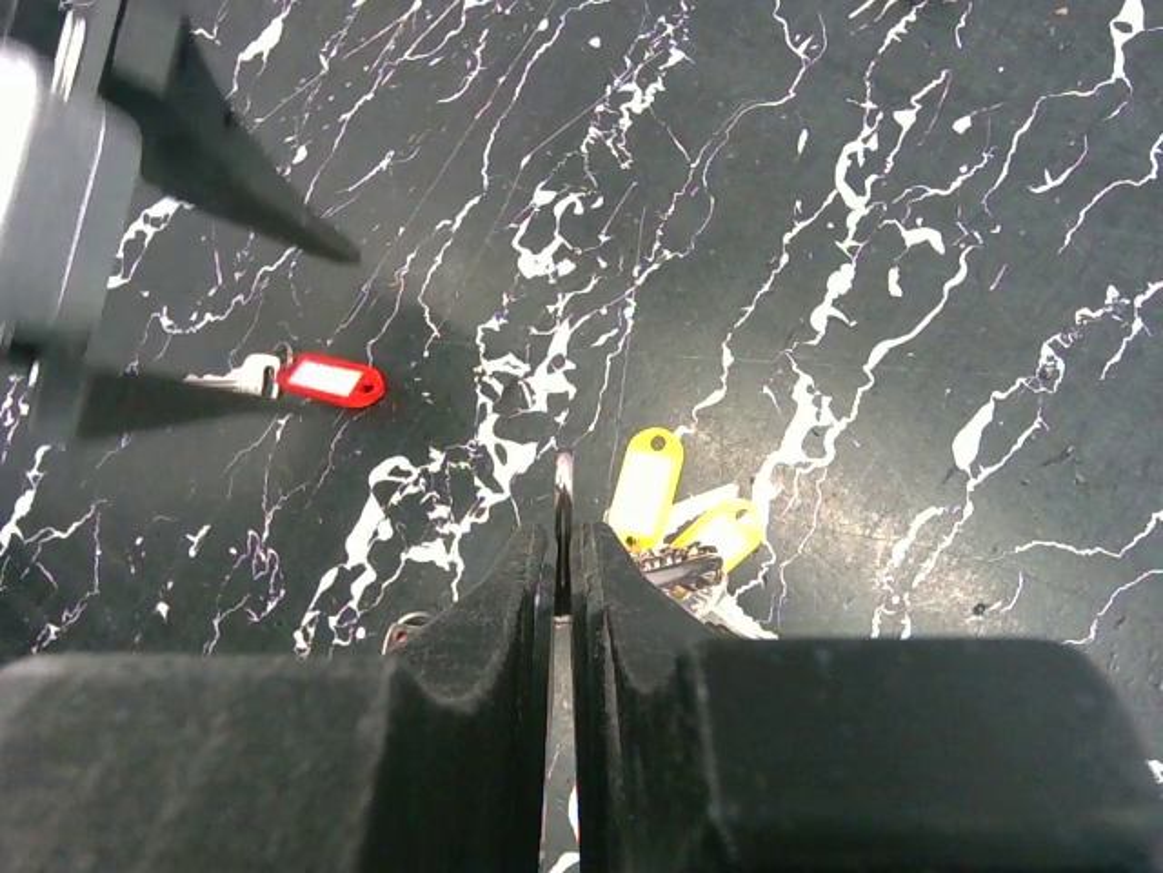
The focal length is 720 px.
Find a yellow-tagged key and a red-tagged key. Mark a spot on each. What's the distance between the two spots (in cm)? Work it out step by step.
Yellow-tagged key: at (651, 464), depth ≈ 27.7 cm
Red-tagged key: at (333, 381), depth ≈ 30.4 cm
Gap in the image plane ≈ 13.7 cm
Depth gap = 30.4 − 27.7 = 2.7 cm
Straight-line distance = √(gap in the image plane² + depth gap²) = √(13.7² + 2.7²) = 14.0 cm
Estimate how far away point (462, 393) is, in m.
0.30
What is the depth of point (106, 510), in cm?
33.1
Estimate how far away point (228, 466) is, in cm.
32.0
